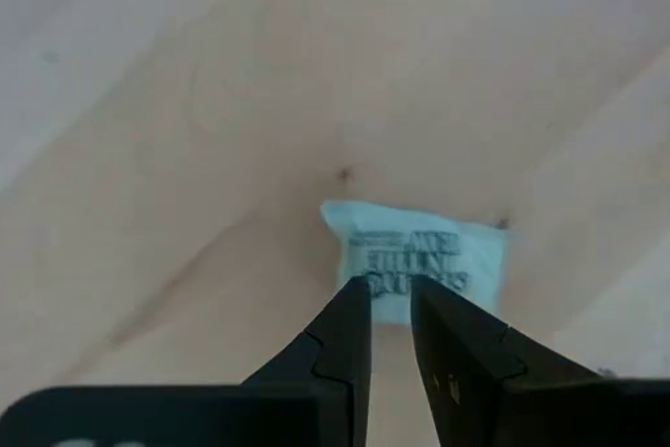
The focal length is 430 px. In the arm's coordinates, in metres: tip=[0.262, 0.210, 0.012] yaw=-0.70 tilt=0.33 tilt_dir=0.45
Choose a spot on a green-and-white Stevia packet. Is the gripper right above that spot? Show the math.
Green-and-white Stevia packet: at (401, 243)
Going straight down, the gripper lands at: (374, 277)
Offset right in the picture ≈ 0.008 m
Offset up in the picture ≈ 0.011 m
Picture right, in the arm's axes = (cos(yaw), sin(yaw)) = (cos(-0.70), sin(-0.70)) = (0.765, -0.644)
Picture up, in the arm's axes = (-sin(yaw), cos(yaw)) = (0.644, 0.765)
Move = offset right × picture right + offset up × picture up = 0.008 × (0.765, -0.644) + 0.011 × (0.644, 0.765) = (0.013, 0.003) m
New position = tip + move = (0.262, 0.210) + (0.013, 0.003) = (0.275, 0.213) m
Distance to move = √(0.013² + 0.003²) = 0.013 m
Lined up (within 0.02 m)? 0.013 < 0.02, so yes
